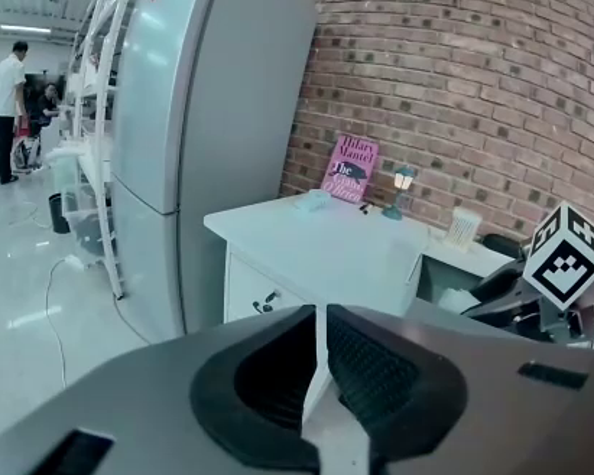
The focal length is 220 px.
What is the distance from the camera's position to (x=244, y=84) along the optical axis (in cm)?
55.0

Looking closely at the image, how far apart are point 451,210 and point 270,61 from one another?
82.1cm

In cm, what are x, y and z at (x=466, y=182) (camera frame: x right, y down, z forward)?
(58.8, -17.5, 61.3)

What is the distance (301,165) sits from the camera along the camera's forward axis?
3.082 ft

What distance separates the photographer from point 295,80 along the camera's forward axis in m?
0.714

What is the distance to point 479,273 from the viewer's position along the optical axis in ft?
0.941

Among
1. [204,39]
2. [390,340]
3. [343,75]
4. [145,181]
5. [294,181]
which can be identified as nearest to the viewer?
[390,340]

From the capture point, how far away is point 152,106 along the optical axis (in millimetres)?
446

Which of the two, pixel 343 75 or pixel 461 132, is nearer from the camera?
pixel 461 132

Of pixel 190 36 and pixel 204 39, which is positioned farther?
pixel 204 39

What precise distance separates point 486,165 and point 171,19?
3.411ft

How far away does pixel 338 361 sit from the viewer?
103 mm

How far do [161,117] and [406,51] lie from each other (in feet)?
2.759

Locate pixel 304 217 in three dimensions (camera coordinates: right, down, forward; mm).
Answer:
(18, -53, 570)

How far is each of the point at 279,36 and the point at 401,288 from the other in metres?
0.815

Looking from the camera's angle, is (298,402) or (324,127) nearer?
(298,402)

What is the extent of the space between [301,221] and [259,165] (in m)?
0.358

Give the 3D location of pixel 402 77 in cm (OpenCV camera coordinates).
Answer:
(37.9, -57.7, 60.2)

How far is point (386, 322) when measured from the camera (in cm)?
8.8

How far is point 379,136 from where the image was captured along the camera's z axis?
0.724 meters

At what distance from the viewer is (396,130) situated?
68.3 centimetres

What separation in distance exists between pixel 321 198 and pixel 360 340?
1.928ft

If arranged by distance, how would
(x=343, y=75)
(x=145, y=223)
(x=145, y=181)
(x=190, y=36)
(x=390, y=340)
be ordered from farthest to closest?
(x=343, y=75) → (x=145, y=223) → (x=145, y=181) → (x=190, y=36) → (x=390, y=340)
